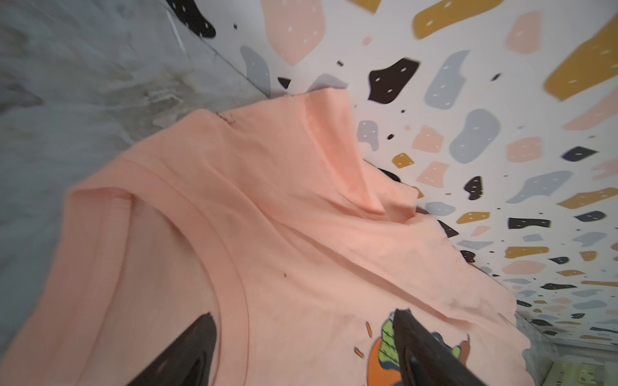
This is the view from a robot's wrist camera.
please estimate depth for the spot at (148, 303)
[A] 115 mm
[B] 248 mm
A
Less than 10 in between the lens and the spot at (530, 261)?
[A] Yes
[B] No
B
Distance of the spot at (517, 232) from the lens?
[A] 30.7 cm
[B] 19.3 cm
A
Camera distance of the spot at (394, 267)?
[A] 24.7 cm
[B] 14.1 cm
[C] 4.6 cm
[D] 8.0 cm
A
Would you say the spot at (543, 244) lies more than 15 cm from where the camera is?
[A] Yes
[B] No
A
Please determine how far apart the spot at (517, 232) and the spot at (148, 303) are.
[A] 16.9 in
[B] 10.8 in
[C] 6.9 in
A
